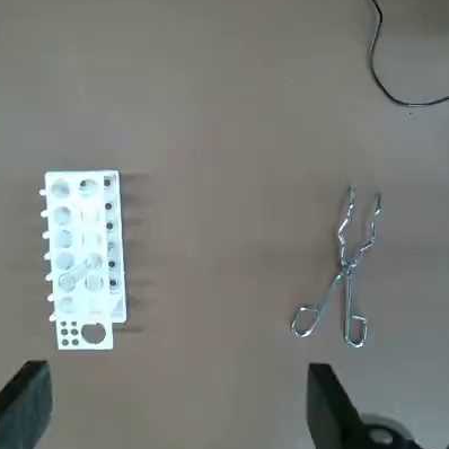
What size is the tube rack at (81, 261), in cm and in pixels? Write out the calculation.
Real size ≈ 22.0 cm
Edges: (79, 172), (88, 349)
Apparent size = √((88 - 79)² + (349 - 172)²) = 177 px
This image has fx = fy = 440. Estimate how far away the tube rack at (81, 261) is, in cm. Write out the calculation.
Depth = focal length · real size / apparent size = 440 · 22.0 / 177 = 54.7 cm
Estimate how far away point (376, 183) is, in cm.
61.0
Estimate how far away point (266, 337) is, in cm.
65.0
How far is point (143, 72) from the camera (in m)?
0.589
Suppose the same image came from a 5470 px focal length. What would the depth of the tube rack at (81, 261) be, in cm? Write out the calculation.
Depth = focal length · real size / apparent size = 5470 · 22.0 / 177 = 679.9 cm
